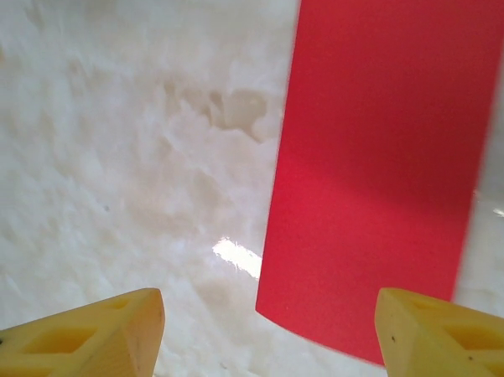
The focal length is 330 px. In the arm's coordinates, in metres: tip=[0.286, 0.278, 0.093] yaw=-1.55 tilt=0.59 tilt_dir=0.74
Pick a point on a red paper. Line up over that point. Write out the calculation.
Red paper: pixel (396, 60)
Where the gripper would land: (336, 244)
Error right in the image ≈ 0.029 m
Error up in the image ≈ 0.091 m
Image right, in the arm's axes = (cos(yaw), sin(yaw)) = (cos(-1.55), sin(-1.55)) = (0.021, -1.000)
Image up, in the arm's axes = (-sin(yaw), cos(yaw)) = (1.000, 0.021)
Move = error right × image right + error up × image up = 0.029 × (0.021, -1.000) + 0.091 × (1.000, 0.021) = (0.092, -0.027) m
Target = tip + move = (0.286, 0.278) + (0.092, -0.027) = (0.378, 0.251) m
Distance to move = √(0.092² + (-0.027)²) = 0.096 m
Already lined up (within 0.02 m)? 0.096 ≥ 0.02, so no
